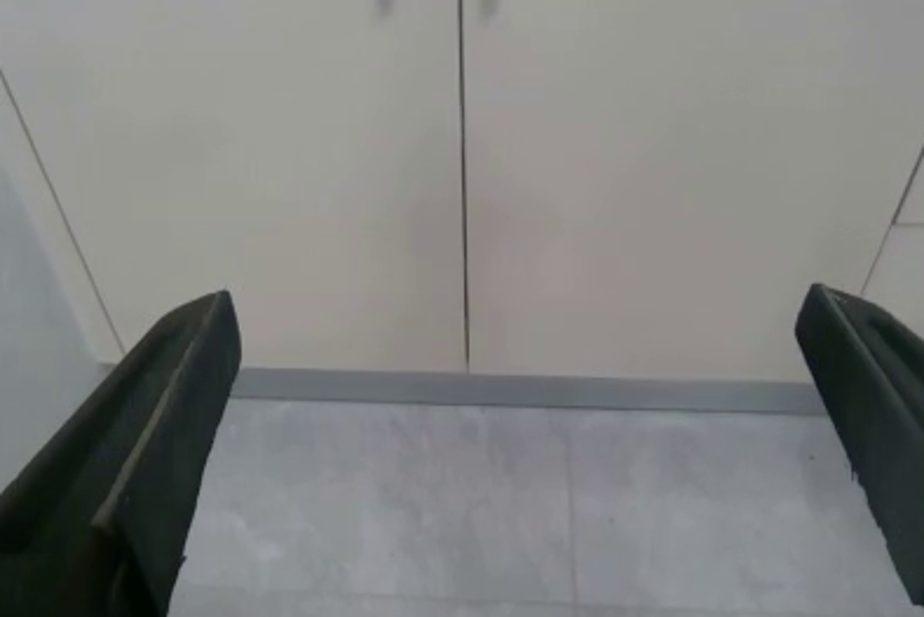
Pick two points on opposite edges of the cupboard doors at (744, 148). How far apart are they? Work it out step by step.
Actual size ≈ 41.2 cm
Edges: (467, 148), (918, 148)
Size in the image = 918 − 467 = 451 px
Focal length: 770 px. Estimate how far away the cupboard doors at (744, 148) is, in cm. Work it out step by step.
Distance from the camera = focal length × actual size / size in the image = 770 × 41.2 / 451 = 70.3 cm
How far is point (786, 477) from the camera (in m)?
0.933
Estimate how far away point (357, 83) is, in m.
0.675
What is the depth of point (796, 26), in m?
0.620
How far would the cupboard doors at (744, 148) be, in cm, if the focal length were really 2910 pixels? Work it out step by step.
Distance from the camera = focal length × actual size / size in the image = 2910 × 41.2 / 451 = 265.8 cm
